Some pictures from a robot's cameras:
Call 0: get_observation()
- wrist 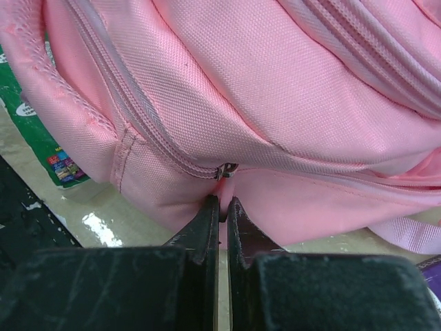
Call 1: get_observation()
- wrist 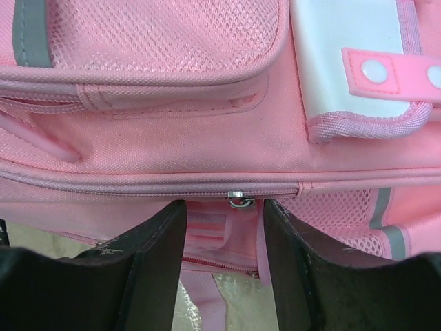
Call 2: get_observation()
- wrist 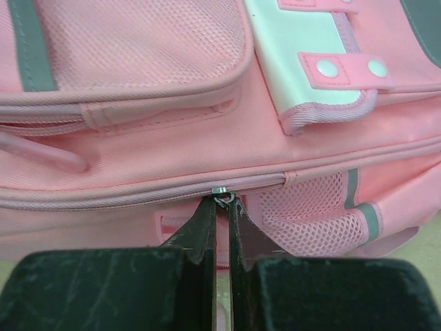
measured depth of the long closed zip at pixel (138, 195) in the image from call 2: 11.6 cm
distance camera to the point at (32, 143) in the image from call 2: 10.6 cm
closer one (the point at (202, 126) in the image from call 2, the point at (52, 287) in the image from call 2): the point at (52, 287) in the image from call 2
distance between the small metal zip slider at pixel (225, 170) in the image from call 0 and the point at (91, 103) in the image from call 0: 7.1 cm
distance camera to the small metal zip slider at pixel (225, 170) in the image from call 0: 11.8 cm
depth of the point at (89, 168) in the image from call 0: 13.2 cm
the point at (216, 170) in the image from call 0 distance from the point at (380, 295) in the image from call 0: 9.2 cm
